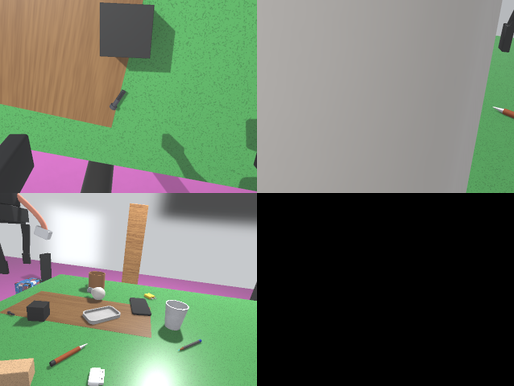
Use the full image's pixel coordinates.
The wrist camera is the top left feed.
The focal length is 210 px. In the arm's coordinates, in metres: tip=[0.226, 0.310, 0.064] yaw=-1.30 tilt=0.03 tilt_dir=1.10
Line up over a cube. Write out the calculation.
Cube: at (126, 29)
Where the gripper would land: (135, 65)
Gap right in the picture ≈ -0.010 m
Gap up in the picture ≈ 0.045 m
Picture right, in the arm's axes = (cos(yaw), sin(yaw)) = (cos(-1.30), sin(-1.30)) = (0.267, -0.964)
Picture up, in the arm's axes = (-sin(yaw), cos(yaw)) = (0.964, 0.267)
Move = gap right × picture right + gap up × picture up = -0.010 × (0.267, -0.964) + 0.045 × (0.964, 0.267) = (0.041, 0.022) m
New position = tip + move = (0.226, 0.310) + (0.041, 0.022) = (0.267, 0.332) m
Distance to move = √(0.041² + 0.022²) = 0.047 m
Lined up to begin with (within 0.02 m)? 0.047 ≥ 0.02, so no
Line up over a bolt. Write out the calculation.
Bolt: at (117, 100)
Where the gripper would land: (135, 65)
Gap right in the picture ≈ -0.022 m
Gap up in the picture ≈ -0.043 m
Picture right, in the arm's axes = (cos(yaw), sin(yaw)) = (cos(-1.30), sin(-1.30)) = (0.267, -0.964)
Picture up, in the arm's axes = (-sin(yaw), cos(yaw)) = (0.964, 0.267)
Move = gap right × picture right + gap up × picture up = -0.022 × (0.267, -0.964) + (-0.043) × (0.964, 0.267) = (-0.047, 0.010) m
New position = tip + move = (0.226, 0.310) + (-0.047, 0.010) = (0.179, 0.320) m
Distance to move = √((-0.047)² + 0.010²) = 0.048 m
Lined up to begin with (within 0.02 m)? 0.048 ≥ 0.02, so no
